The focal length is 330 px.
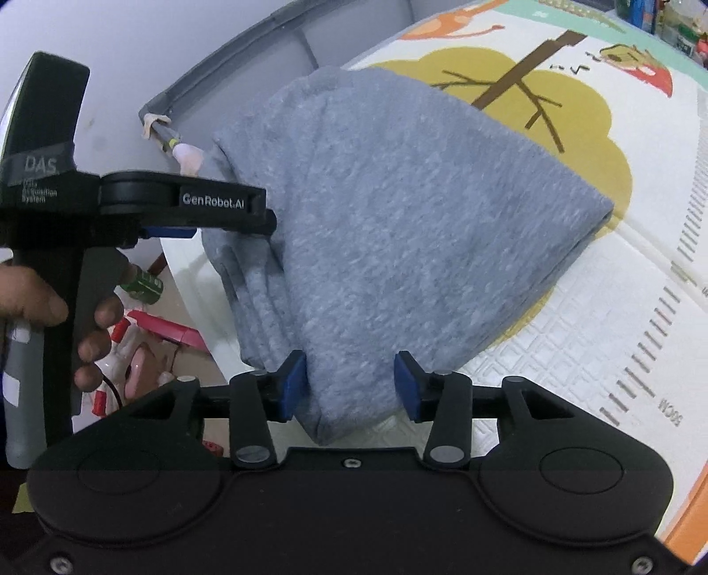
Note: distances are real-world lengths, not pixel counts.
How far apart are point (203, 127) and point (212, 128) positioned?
0.044 meters

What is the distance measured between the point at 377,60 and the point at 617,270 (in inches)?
15.90

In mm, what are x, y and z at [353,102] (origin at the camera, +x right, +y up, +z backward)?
(2, 156, -270)

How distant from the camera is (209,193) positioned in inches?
5.42

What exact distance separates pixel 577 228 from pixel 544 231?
0.026 m

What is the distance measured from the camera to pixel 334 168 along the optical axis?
23.6cm

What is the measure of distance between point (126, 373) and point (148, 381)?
9.0 centimetres

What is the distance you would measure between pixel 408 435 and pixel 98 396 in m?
0.988

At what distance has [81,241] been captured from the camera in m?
0.118

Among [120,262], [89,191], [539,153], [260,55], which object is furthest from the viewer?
[260,55]

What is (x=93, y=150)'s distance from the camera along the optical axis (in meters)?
0.932

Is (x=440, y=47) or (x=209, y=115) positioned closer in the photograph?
(x=440, y=47)

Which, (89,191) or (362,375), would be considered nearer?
(89,191)

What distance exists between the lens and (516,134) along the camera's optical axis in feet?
0.687

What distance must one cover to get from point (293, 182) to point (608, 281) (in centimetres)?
25.3

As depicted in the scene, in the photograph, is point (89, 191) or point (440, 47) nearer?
point (89, 191)

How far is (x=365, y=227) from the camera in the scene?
8.14 inches

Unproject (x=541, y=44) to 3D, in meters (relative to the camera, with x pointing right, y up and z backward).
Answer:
(0.275, 0.332, -0.328)

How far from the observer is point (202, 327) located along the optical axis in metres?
0.266

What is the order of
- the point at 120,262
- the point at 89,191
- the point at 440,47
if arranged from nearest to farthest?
the point at 89,191 < the point at 120,262 < the point at 440,47

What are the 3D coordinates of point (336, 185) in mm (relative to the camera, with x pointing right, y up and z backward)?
(-10, 63, -228)

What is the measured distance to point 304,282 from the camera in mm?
190

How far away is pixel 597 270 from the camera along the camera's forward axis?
197 mm
